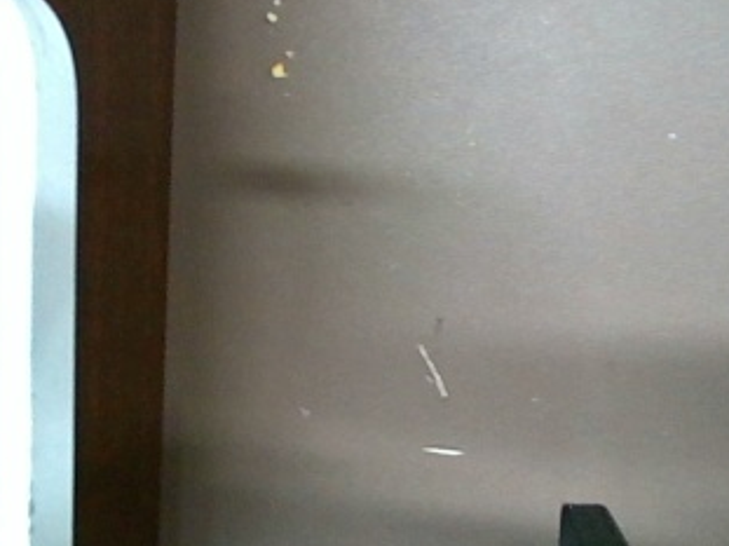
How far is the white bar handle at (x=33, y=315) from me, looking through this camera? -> around 13.4 cm
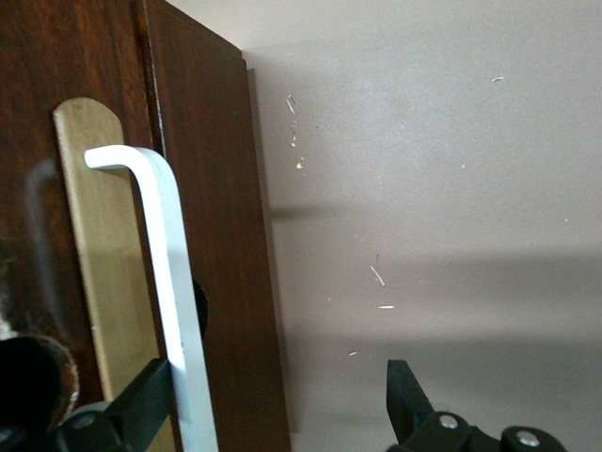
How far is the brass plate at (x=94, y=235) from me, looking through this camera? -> around 14.0 cm
